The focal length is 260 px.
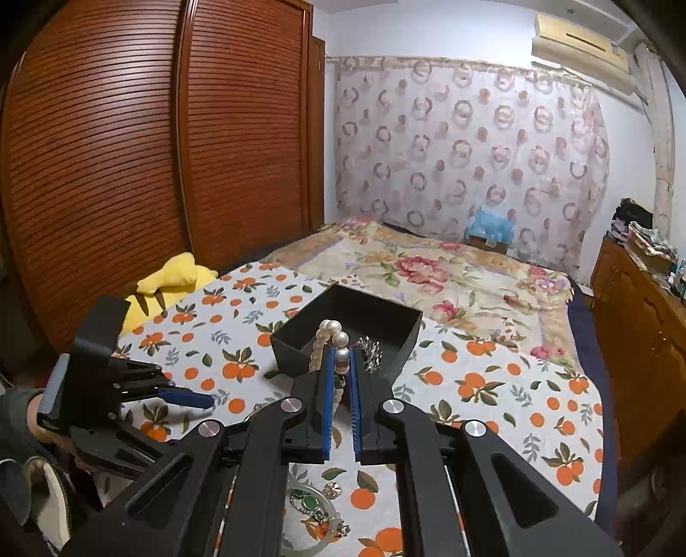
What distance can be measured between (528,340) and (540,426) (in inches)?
25.60

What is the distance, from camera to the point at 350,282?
100.4 cm

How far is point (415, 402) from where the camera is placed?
26.1 cm

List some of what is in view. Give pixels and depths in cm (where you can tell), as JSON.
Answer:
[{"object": "open black jewelry box", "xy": [403, 343]}, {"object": "wooden wardrobe", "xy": [129, 150]}, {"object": "yellow plush", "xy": [172, 279], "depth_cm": 63.6}, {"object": "pearl necklace", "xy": [342, 355]}]

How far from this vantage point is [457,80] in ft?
4.501

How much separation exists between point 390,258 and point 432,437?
47.92 inches

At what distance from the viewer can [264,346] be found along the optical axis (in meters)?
0.338

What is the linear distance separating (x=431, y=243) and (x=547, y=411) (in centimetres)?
125.2

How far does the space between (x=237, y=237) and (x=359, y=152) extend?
149.1cm

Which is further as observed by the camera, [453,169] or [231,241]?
[453,169]

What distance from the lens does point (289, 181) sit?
1.263 metres

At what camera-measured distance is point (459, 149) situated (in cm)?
165.3

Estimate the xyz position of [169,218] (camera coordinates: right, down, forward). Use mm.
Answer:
(-636, -261, 802)

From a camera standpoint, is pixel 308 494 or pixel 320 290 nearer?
pixel 308 494

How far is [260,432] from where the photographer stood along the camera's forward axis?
6.3 centimetres

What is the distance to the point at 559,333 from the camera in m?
0.731

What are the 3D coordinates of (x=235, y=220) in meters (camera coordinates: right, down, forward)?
(-0.458, -0.294, 1.046)

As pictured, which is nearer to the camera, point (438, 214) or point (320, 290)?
point (320, 290)
